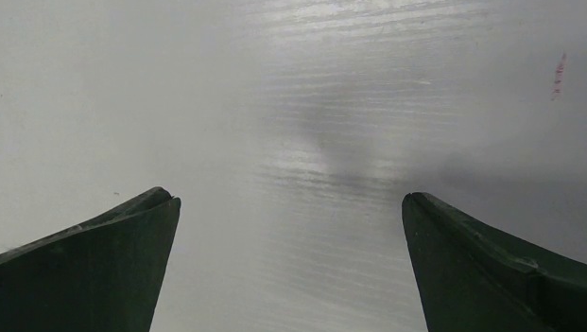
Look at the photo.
Nearer to camera: the spot at (582, 59), or the spot at (230, 234)?

The closer one is the spot at (582, 59).

Nearer to camera: the spot at (569, 54), or the spot at (399, 23)?

The closer one is the spot at (569, 54).

Nearer to camera: the spot at (149, 123), or the spot at (367, 83)?

The closer one is the spot at (367, 83).

